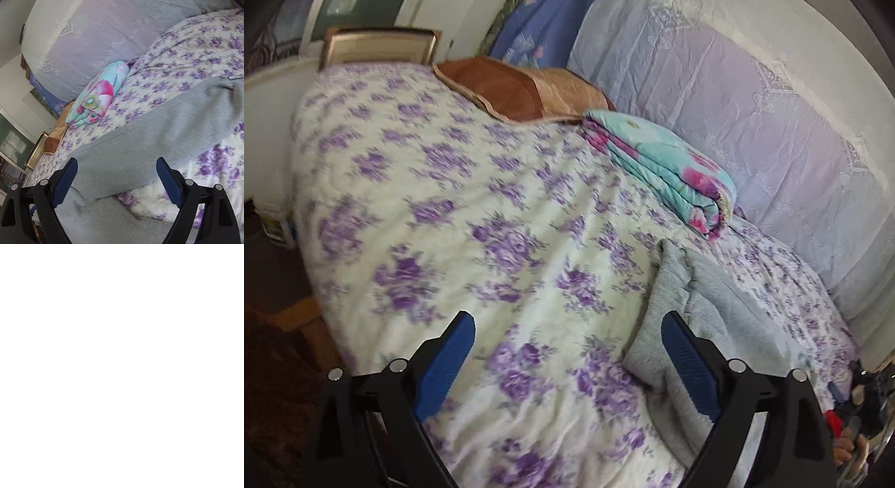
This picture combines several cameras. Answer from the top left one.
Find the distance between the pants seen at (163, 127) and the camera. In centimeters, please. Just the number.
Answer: 26.0
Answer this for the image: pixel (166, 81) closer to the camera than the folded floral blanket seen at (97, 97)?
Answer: yes
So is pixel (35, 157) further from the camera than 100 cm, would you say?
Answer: yes
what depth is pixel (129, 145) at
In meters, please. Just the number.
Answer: 0.300
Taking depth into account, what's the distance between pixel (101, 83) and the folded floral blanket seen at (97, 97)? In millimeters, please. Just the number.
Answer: 105
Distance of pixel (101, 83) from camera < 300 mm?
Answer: no
